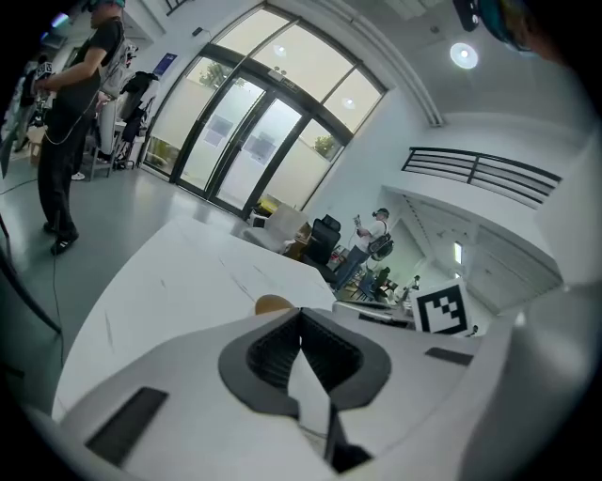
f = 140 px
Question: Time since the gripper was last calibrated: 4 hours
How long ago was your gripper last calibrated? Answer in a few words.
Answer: 4 hours ago

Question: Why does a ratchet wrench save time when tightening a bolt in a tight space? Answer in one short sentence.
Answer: It lets you swing the handle back and forth without lifting it off the bolt.

Question: How far is the surface at (306, 136) from where the picture was taken? No need to be exact.
Answer: 2.4 m.

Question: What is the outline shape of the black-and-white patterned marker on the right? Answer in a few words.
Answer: Roughly square

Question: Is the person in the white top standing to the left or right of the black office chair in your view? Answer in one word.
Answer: Right

Question: Please give distance of the spot at (274, 303) from the surface at (306, 136). No need to be exact.
Answer: 3.0 m.

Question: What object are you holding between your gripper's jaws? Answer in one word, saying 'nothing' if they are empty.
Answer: Nothing

Question: From the surface at (227, 154), how far is the surface at (342, 285)? No need to be exact.
Answer: 3.1 m.

